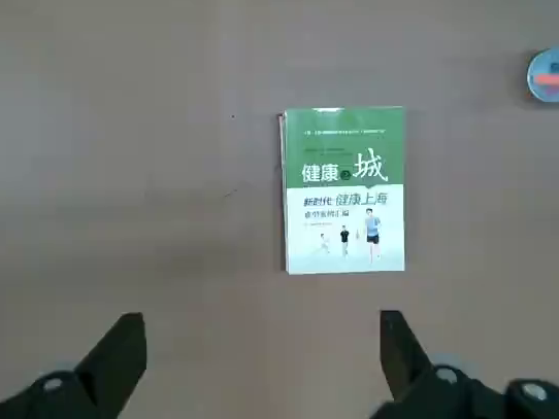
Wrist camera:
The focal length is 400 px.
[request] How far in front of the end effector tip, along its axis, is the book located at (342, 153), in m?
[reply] Roughly 0.422 meters.
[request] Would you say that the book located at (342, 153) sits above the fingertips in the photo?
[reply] Yes.
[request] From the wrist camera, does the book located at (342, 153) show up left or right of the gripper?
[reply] I'm going with right.
